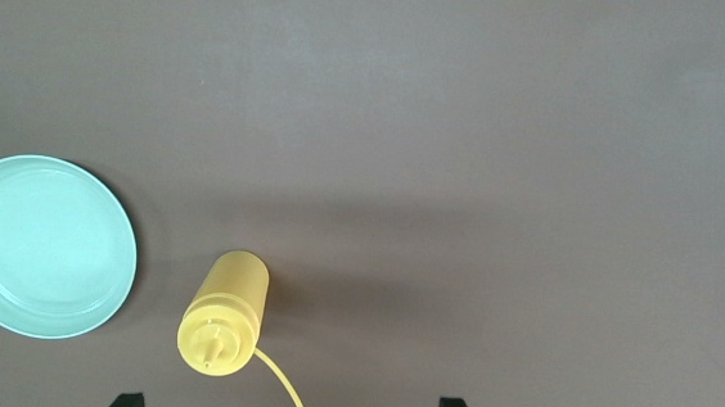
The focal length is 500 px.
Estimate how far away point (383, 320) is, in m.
0.56
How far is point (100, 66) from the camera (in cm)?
50.5
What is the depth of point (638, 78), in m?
0.51
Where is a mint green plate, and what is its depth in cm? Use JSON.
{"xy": [39, 238], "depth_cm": 53.6}
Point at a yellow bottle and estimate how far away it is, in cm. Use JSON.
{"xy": [219, 330], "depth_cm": 37.8}
